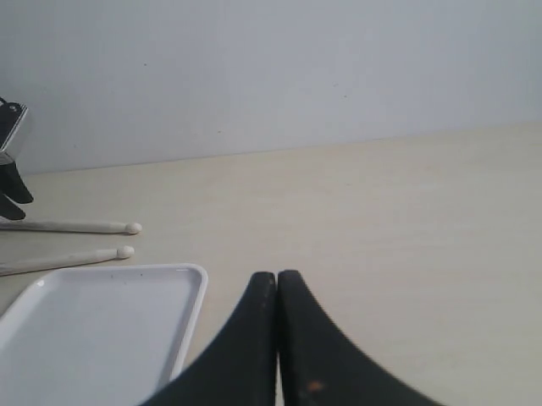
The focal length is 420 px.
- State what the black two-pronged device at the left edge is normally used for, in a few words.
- Gripping and picking up objects
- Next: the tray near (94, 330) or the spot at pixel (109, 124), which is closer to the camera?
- The tray near (94, 330).
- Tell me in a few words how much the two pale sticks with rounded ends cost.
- Can't tell from the photo
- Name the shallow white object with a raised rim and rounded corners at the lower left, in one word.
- Tray
